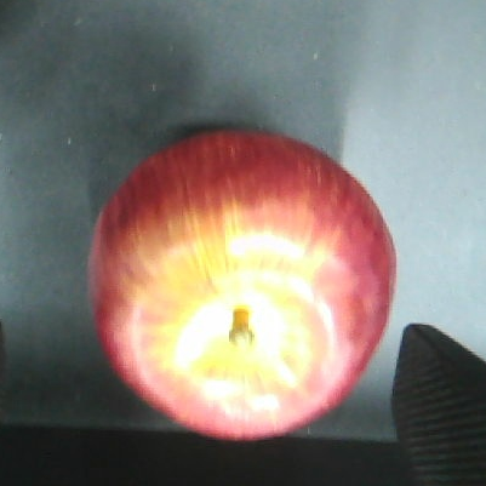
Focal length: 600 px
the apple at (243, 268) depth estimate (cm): 13.1
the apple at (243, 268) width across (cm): 7.4
